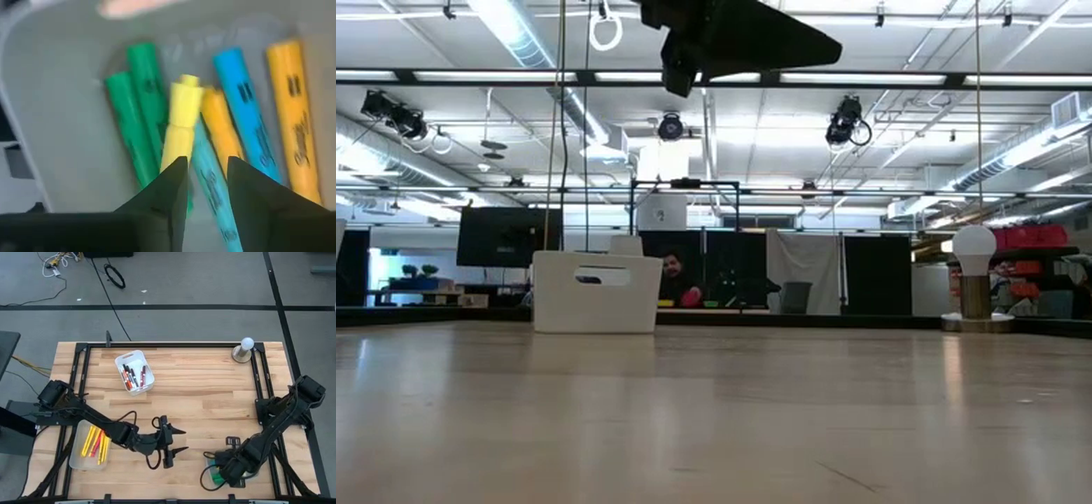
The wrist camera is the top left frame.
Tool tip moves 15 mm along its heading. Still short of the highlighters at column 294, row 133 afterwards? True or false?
true
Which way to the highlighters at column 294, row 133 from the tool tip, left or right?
right
